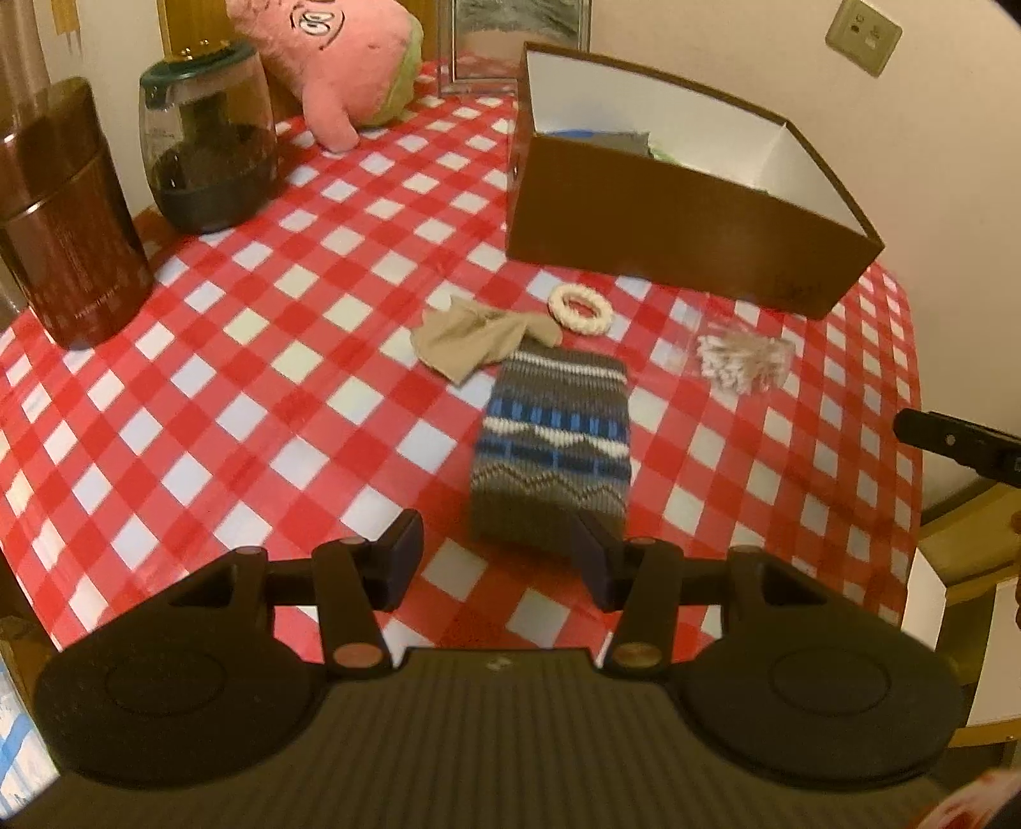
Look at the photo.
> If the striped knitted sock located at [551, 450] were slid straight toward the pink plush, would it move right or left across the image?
left
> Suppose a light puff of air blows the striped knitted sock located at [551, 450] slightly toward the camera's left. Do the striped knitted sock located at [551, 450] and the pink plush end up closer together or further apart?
closer together
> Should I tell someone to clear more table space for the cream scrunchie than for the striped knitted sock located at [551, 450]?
no
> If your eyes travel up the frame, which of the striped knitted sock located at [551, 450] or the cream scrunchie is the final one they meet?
the cream scrunchie
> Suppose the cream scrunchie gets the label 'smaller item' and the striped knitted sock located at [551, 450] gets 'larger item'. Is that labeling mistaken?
no
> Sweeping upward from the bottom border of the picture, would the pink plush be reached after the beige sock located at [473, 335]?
yes
